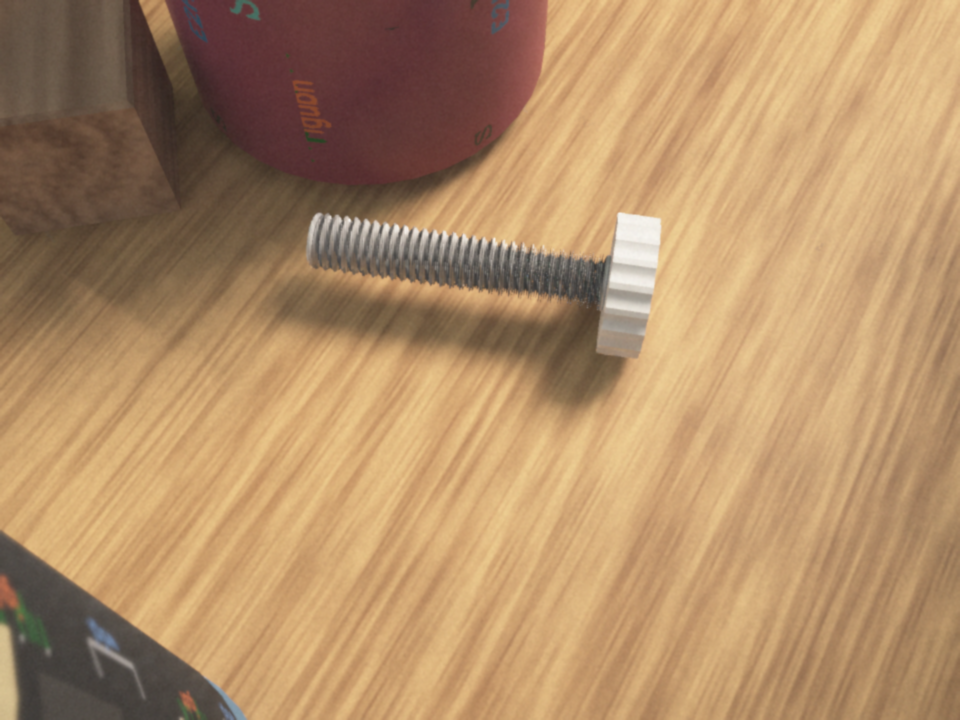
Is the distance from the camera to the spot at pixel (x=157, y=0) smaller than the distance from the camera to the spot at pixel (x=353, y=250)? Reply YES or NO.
NO
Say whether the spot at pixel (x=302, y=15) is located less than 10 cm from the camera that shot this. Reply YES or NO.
NO
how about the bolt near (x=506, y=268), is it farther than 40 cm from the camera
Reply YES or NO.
NO
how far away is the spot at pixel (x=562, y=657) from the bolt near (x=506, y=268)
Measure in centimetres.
7.6
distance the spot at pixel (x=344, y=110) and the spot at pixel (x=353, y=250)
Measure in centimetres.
2.8
